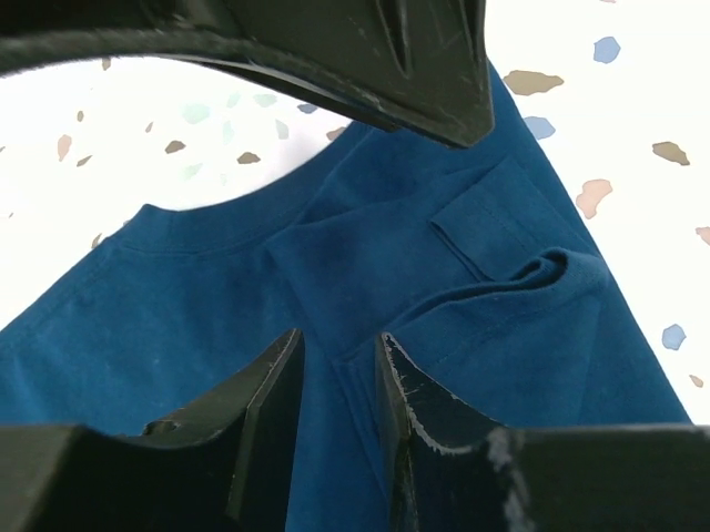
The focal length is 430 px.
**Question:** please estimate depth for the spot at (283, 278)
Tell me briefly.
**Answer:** Depth: 193 millimeters.

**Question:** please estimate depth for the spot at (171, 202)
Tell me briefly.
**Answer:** Depth: 228 millimeters.

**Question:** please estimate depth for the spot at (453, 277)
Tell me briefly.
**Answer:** Depth: 169 millimeters.

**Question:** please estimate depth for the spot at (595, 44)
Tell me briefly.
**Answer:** Depth: 201 millimeters.

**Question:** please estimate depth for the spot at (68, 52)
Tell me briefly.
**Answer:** Depth: 58 millimeters.

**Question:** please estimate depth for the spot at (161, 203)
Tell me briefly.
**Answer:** Depth: 229 millimeters.

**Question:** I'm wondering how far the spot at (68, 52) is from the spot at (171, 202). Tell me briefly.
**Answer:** It comes to 181 millimeters.

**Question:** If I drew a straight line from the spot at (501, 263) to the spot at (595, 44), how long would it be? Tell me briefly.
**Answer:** About 122 millimeters, straight-line.

